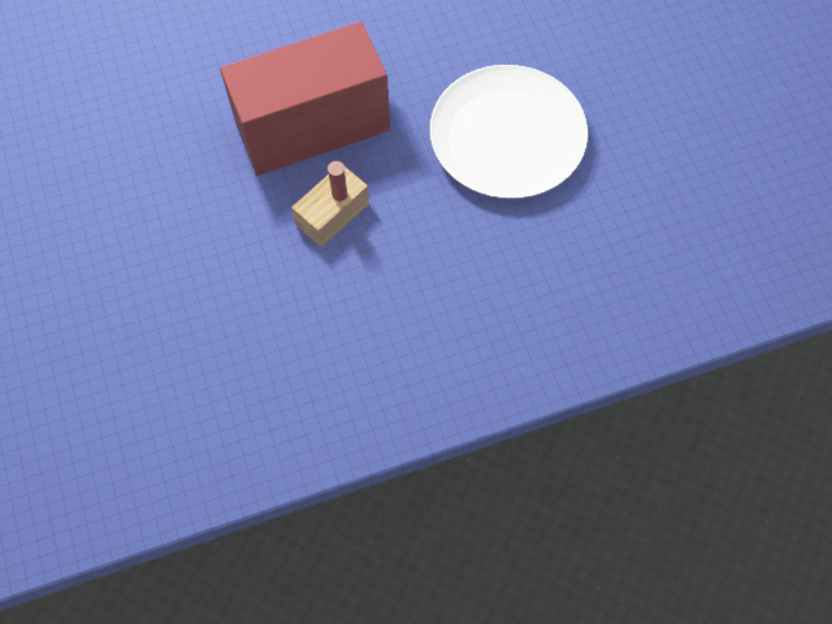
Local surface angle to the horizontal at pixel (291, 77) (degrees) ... 0°
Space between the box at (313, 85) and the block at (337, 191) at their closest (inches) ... 1.4 in
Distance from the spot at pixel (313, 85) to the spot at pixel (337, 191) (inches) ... 3.8 in
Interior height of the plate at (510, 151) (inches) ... 0.7 in
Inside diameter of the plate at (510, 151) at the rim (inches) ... 5.8 in
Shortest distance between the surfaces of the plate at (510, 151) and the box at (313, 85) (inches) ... 1.5 in
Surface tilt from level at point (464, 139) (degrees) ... 0°
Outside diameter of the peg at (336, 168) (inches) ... 0.6 in
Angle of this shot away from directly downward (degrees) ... 24°
